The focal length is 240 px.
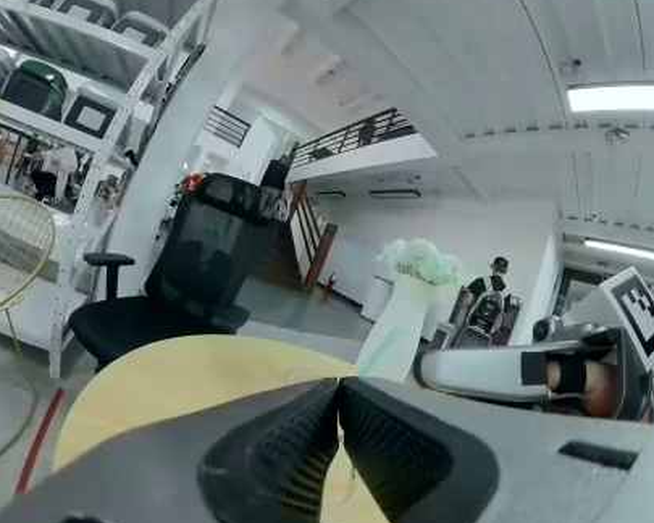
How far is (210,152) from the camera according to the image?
5859mm

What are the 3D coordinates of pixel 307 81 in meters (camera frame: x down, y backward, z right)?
(-5.469, -6.428, -0.620)

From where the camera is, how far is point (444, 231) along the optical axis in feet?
12.17

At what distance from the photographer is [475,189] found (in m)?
3.07

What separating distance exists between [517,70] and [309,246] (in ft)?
13.14

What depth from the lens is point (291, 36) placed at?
517.3 centimetres

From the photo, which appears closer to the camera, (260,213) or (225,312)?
(225,312)

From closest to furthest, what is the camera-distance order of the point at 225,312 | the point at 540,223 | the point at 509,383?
the point at 509,383
the point at 225,312
the point at 540,223

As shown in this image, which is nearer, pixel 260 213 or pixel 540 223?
pixel 260 213

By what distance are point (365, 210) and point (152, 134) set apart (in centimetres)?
453.1

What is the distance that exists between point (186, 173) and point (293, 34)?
15.468ft

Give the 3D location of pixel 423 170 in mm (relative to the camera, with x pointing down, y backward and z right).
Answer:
(-1426, -3515, 1502)

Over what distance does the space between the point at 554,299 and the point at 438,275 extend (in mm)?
5568

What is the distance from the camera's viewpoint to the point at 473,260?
3.22m

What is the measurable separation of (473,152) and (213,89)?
2.63 meters

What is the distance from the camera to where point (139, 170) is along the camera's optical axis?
1.12m

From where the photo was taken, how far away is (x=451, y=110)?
7.126 feet

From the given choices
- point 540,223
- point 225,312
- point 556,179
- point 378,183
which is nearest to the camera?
point 225,312

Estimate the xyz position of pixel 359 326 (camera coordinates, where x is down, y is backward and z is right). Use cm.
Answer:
(92.6, -336.4, 45.2)

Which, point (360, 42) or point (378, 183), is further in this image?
point (378, 183)

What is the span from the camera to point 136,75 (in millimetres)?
861

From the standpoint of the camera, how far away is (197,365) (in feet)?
1.07

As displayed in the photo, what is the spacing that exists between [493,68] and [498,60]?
98 mm
